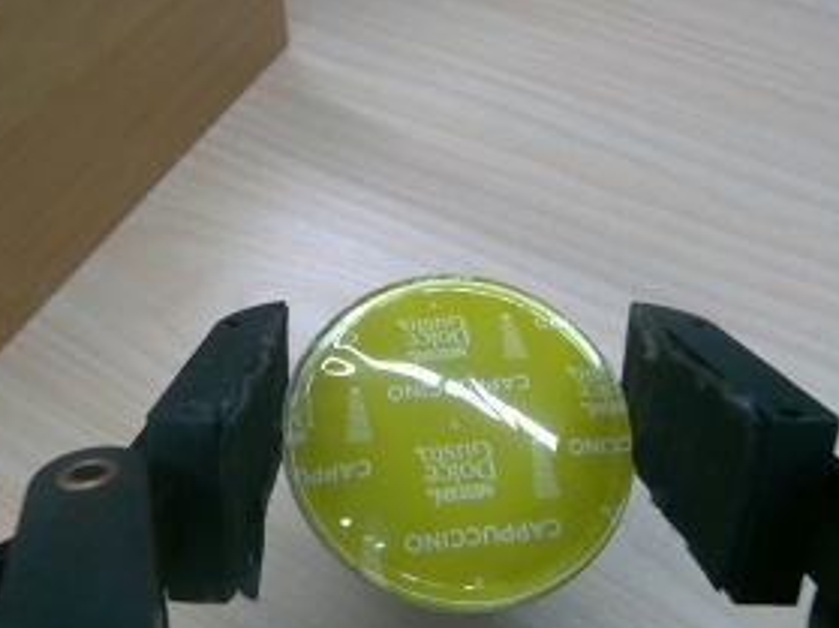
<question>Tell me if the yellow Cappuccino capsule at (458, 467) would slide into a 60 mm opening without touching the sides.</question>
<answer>Yes</answer>
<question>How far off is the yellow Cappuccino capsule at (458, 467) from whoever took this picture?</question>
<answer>That's 3.3 in.</answer>
